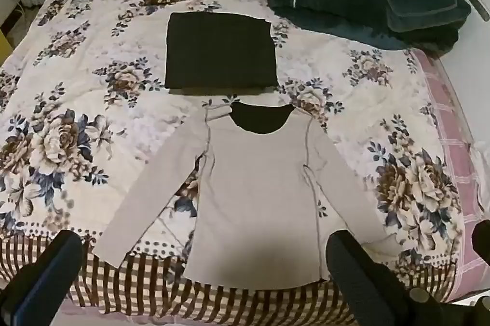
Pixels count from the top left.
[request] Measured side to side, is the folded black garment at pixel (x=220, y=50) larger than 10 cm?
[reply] Yep.
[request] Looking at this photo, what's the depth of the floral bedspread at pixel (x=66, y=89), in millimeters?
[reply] 878 mm.
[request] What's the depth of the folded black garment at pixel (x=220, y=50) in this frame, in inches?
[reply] 31.6 in.
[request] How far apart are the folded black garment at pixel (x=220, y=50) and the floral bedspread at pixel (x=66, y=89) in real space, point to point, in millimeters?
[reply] 504 mm.
